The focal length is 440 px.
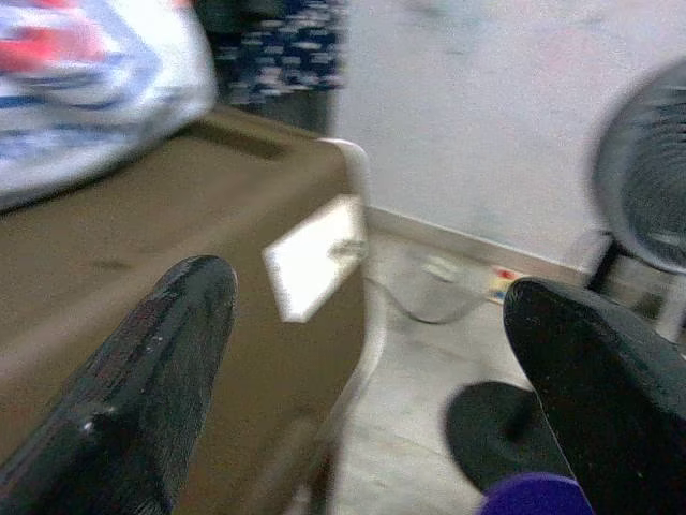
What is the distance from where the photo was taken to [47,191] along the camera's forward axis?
0.806 ft

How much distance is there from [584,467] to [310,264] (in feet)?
0.723

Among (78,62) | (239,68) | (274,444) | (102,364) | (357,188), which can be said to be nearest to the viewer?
(102,364)

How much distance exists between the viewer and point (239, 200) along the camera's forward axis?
0.253 metres

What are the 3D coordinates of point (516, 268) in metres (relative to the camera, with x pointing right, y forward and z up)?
(0.557, 1.413, -0.035)

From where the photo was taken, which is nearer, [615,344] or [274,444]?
[615,344]

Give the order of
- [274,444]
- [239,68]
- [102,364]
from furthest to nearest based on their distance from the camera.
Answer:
[239,68]
[274,444]
[102,364]

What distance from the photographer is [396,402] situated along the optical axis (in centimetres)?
96.6

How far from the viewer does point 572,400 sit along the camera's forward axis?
0.076 meters

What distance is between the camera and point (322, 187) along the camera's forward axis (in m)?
0.288

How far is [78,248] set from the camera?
21.8cm

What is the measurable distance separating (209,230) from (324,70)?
96.6cm

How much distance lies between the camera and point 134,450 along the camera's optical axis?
57 millimetres

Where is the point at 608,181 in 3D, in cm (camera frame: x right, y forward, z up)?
(30.9, 50.7, 9.0)

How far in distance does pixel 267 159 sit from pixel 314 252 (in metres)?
0.087

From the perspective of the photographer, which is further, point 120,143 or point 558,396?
point 120,143

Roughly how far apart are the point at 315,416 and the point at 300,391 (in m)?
0.039

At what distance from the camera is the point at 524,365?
95 millimetres

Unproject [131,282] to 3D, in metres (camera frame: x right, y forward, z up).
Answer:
(-0.090, 0.184, -0.010)

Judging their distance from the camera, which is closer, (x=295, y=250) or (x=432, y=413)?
(x=295, y=250)

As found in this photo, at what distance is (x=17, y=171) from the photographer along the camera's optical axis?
225 millimetres

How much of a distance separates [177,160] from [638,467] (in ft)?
1.037

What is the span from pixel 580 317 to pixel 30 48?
9.97 inches
